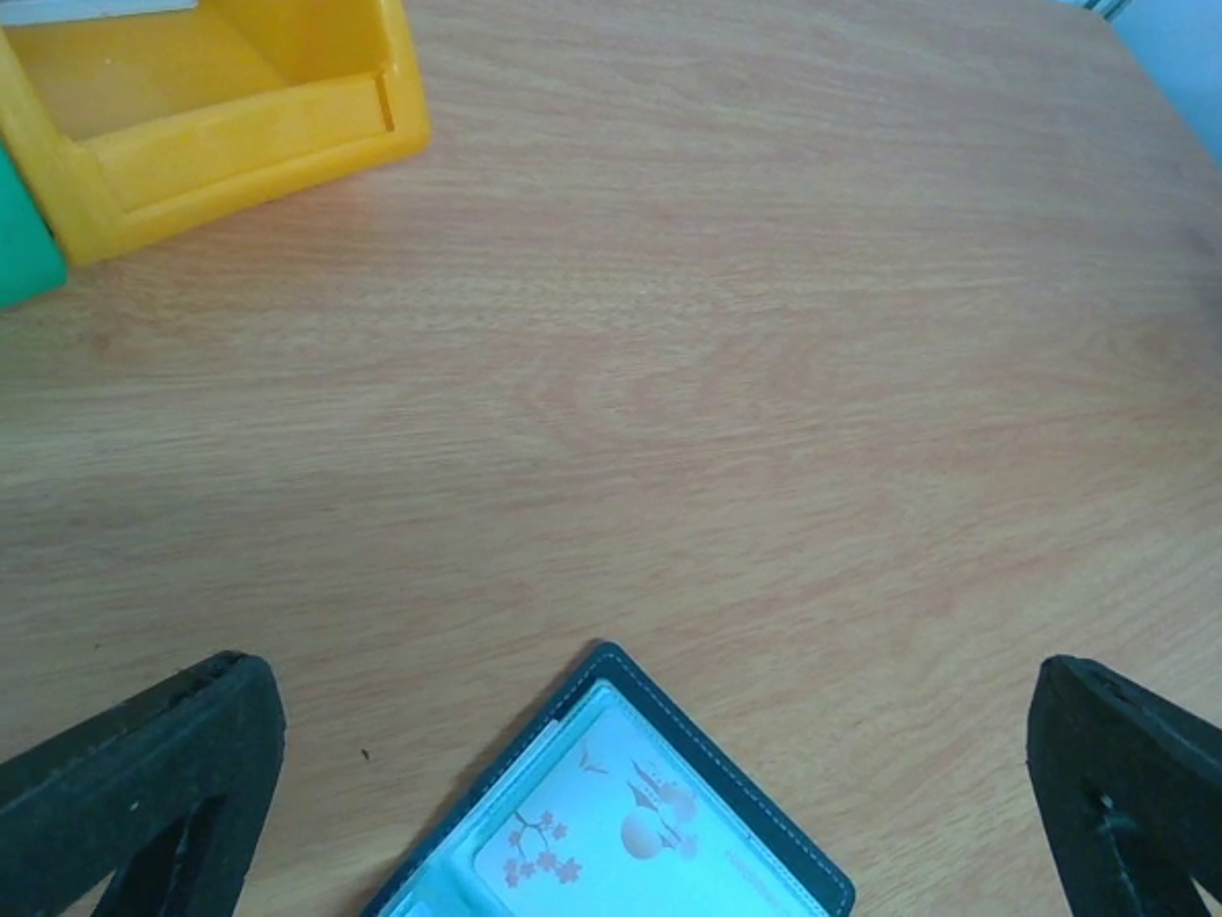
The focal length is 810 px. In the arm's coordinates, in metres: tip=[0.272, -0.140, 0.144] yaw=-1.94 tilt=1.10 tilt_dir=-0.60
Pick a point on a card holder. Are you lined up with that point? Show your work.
Card holder: at (612, 706)
Where the gripper would land, going straight down: (432, 833)
Offset right in the picture ≈ 0.043 m
Offset up in the picture ≈ 0.035 m
Picture right, in the arm's axes = (cos(yaw), sin(yaw)) = (cos(-1.94), sin(-1.94)) = (-0.361, -0.933)
Picture up, in the arm's axes = (-sin(yaw), cos(yaw)) = (0.933, -0.361)
Move = offset right × picture right + offset up × picture up = 0.043 × (-0.361, -0.933) + 0.035 × (0.933, -0.361) = (0.017, -0.053) m
Target = tip + move = (0.272, -0.140) + (0.017, -0.053) = (0.289, -0.193) m
Distance to move = √(0.017² + (-0.053)²) = 0.056 m
Lined up (within 0.02 m)? 0.056 ≥ 0.02, so no
